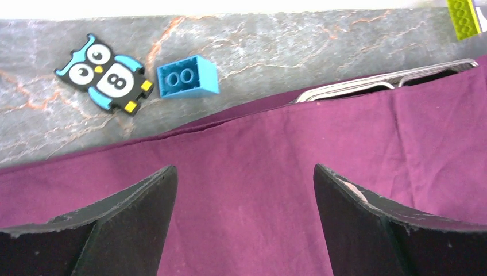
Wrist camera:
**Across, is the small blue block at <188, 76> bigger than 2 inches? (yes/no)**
no

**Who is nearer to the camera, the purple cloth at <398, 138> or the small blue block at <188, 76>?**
The small blue block is closest.

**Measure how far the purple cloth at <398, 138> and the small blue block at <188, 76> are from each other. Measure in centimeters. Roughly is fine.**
It comes to 26 centimeters.

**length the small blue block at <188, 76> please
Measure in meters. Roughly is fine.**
Maybe 0.06 meters.

